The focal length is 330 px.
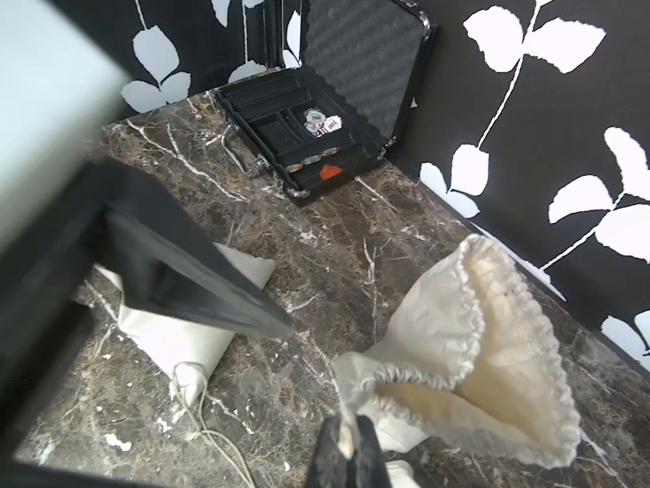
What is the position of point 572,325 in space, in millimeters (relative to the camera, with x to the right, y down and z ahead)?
(393, 121, 494)

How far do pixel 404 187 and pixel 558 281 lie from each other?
30.6 centimetres

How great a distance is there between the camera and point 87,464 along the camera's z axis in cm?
35.2

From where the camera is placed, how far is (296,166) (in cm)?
57.7

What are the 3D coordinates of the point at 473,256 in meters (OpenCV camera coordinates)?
(0.086, 0.007, 0.184)

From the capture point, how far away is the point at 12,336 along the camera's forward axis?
91mm

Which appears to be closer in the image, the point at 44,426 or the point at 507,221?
the point at 44,426

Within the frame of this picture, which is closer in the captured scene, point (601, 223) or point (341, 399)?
point (341, 399)

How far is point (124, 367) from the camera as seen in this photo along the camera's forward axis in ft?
1.326

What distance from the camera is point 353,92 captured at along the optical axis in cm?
63.8

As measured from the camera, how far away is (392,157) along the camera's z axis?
671mm

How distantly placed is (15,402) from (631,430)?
0.632 meters

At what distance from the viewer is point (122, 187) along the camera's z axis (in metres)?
0.119

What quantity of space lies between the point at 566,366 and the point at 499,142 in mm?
330

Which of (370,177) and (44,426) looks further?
(370,177)

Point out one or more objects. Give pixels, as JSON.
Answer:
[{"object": "soil bag", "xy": [445, 347]}]

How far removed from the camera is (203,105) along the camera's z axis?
0.677 meters

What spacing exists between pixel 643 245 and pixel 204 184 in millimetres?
662
